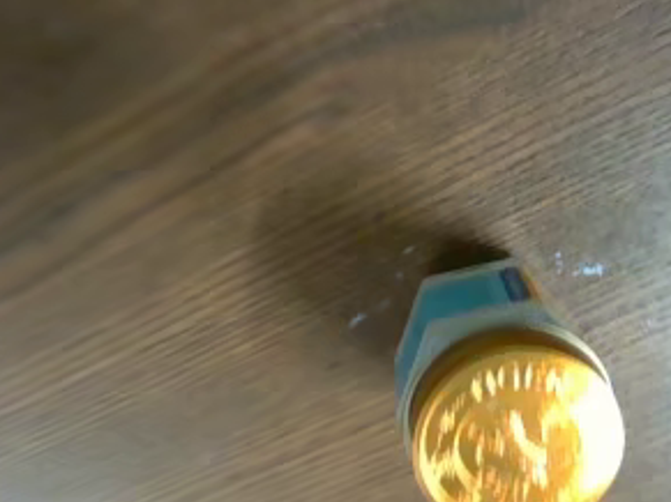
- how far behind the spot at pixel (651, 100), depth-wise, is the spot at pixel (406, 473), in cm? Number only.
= 3.1
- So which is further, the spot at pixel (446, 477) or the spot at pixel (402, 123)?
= spot at pixel (402, 123)
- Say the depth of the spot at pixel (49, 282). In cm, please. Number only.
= 18.6
